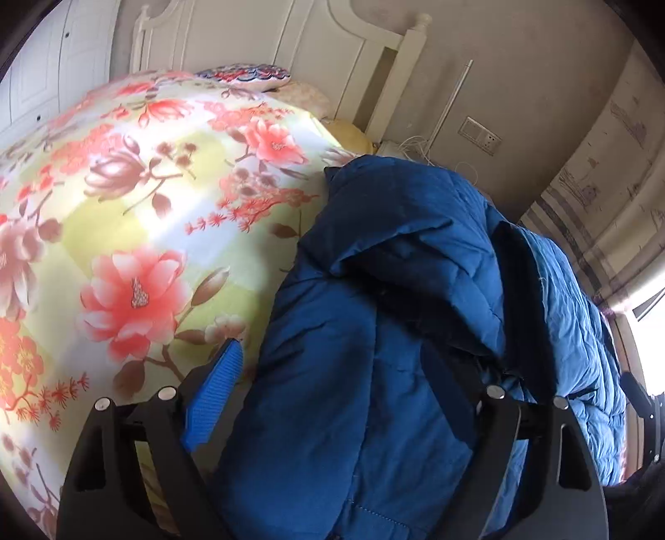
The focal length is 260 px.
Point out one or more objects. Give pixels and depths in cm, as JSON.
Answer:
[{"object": "floral bed", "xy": [125, 208], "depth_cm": 13.3}, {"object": "blue puffer jacket", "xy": [374, 332], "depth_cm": 13.5}]

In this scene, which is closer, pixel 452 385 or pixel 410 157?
pixel 452 385

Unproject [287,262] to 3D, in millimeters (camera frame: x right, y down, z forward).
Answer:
(-30, -8, 176)

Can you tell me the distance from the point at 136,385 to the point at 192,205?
0.443 ft

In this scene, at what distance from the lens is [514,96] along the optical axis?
1.968 feet

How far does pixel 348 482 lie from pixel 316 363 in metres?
0.059

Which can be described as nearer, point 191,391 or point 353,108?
point 191,391

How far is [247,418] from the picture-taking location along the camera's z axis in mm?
93

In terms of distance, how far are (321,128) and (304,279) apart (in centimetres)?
28.3

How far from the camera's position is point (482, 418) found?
0.061 meters

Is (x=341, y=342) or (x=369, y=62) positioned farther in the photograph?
(x=369, y=62)

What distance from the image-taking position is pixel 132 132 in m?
0.150

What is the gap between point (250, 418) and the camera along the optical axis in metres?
0.092

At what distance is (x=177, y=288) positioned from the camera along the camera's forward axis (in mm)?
137

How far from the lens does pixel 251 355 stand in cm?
12.8

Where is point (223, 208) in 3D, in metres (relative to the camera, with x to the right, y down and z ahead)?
(-0.086, -0.052, 0.188)

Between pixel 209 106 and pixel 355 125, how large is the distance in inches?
31.39

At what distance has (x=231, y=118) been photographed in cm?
22.9
